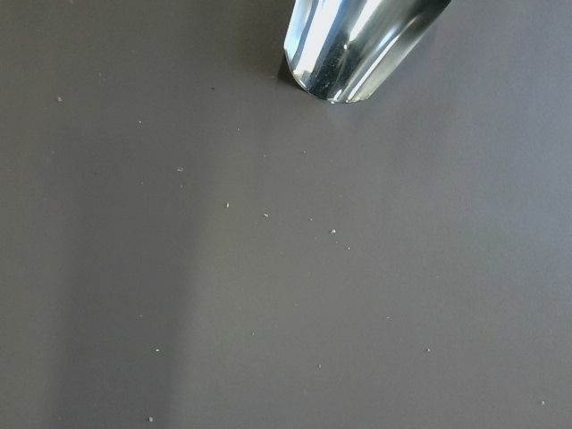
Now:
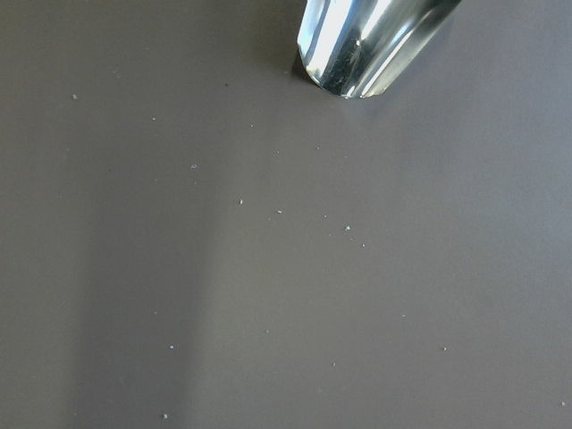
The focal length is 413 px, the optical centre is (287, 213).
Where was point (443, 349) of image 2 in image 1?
[427, 350]
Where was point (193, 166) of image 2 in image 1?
[179, 169]
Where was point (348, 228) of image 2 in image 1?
[333, 231]
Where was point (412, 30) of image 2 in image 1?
[398, 36]
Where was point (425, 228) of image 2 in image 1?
[410, 231]
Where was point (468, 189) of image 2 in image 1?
[452, 193]
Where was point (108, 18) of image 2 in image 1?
[94, 20]
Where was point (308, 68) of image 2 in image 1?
[295, 72]
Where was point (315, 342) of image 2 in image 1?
[301, 345]
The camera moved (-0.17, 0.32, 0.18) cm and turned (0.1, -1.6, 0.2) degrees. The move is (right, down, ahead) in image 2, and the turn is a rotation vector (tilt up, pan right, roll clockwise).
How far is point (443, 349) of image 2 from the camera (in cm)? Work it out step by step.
Match in image 1: (427, 350)
Lens distortion: small
Without the rotation = (427, 350) rotated by (-0.1, 1.6, -0.2) degrees = (441, 352)
Disparity in y = 352 - 349 = 3 px, too small to triangulate
Depth by eye ≈ 31.8 cm
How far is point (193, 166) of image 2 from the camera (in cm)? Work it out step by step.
Match in image 1: (179, 169)
Lens distortion: small
Without the rotation = (179, 169) rotated by (-0.1, 1.6, -0.2) degrees = (191, 170)
Disparity in y = 170 - 166 = 4 px, too small to triangulate
Depth by eye ≈ 29.9 cm
